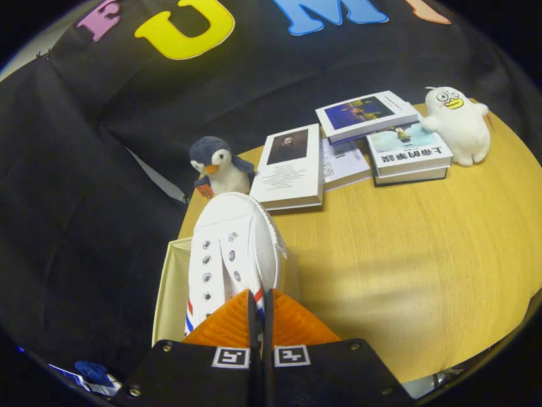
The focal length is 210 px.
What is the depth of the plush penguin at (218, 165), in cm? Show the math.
Real size ≈ 15.2 cm
Edge pixels: (192, 165), (253, 165)
Apparent size = 253 - 192 = 61 px
Distance from the camera = focal length * real size / apparent size = 210 * 15.2 / 61 = 52.3 cm
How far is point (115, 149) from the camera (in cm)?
80.7
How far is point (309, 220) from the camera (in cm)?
45.4
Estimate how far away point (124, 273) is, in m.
0.744
